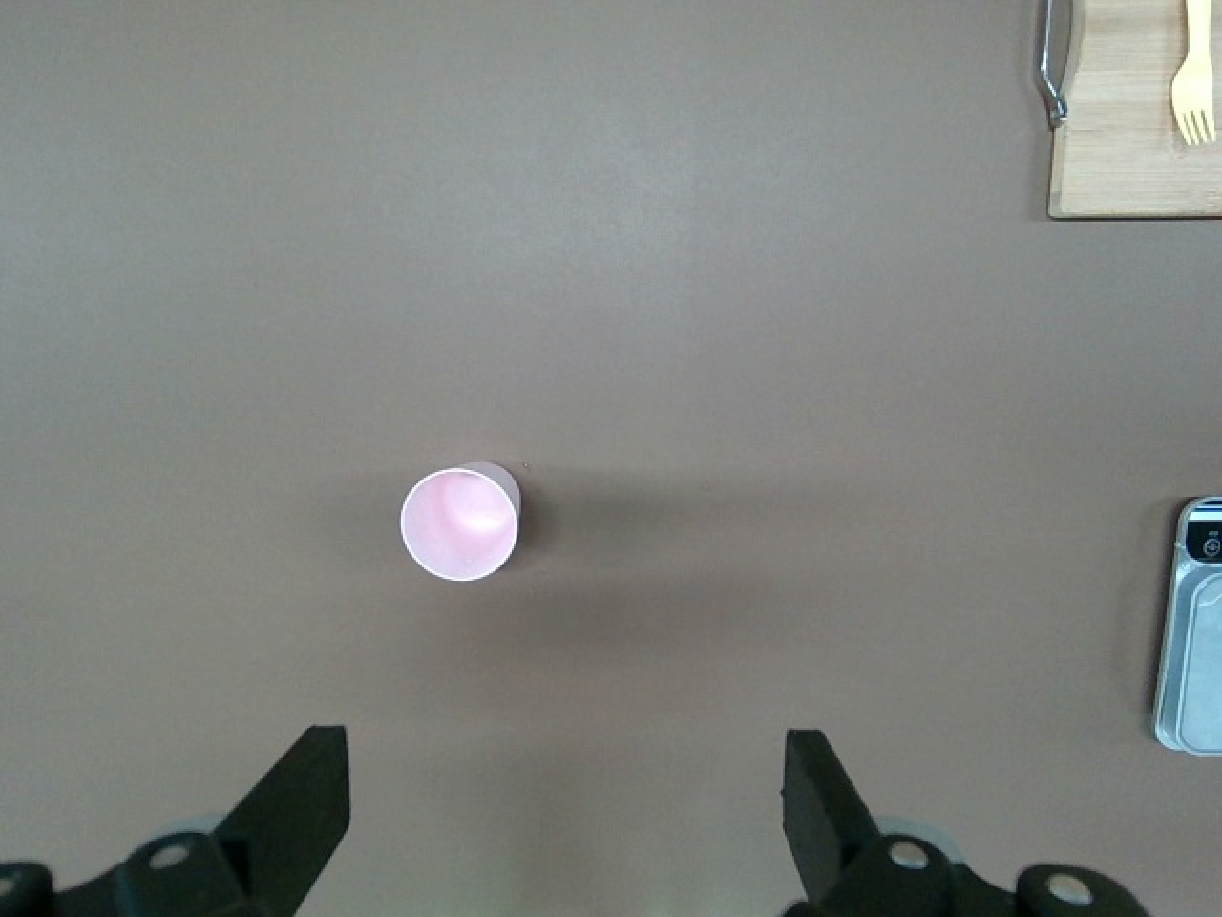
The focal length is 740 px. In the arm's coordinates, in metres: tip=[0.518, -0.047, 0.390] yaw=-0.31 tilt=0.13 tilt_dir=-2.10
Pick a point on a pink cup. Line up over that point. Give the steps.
Pink cup: pixel (461, 514)
Where the gripper would land: (617, 437)
Error right in the picture ≈ -0.120 m
Error up in the picture ≈ -0.056 m
Picture right, in the arm's axes = (cos(yaw), sin(yaw)) = (cos(-0.31), sin(-0.31)) = (0.952, -0.305)
Picture up, in the arm's axes = (-sin(yaw), cos(yaw)) = (0.305, 0.952)
Move = error right * picture right + error up * picture up = -0.120 * (0.952, -0.305) + (-0.056) * (0.305, 0.952) = (-0.131, -0.017) m
Target = tip + move = (0.518, -0.047) + (-0.131, -0.017) = (0.387, -0.064) m
Length of the move = sqrt((-0.131)^2 + (-0.017)^2) = 0.132 m
Lined up already (within 0.02 m)? 0.132 >= 0.02, so no
